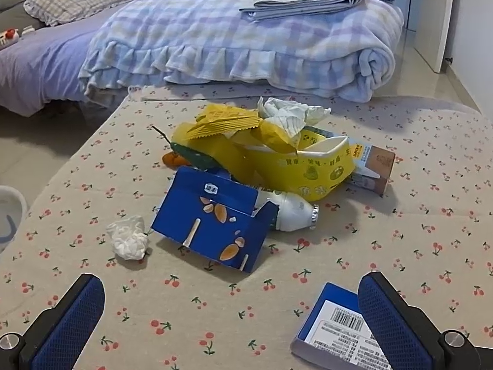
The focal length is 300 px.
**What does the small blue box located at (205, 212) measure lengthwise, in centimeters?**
10.3

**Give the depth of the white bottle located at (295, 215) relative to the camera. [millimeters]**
277

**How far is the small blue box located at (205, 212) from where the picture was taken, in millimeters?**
272

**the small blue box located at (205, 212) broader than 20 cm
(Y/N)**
N

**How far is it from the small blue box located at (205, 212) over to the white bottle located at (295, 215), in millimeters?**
83

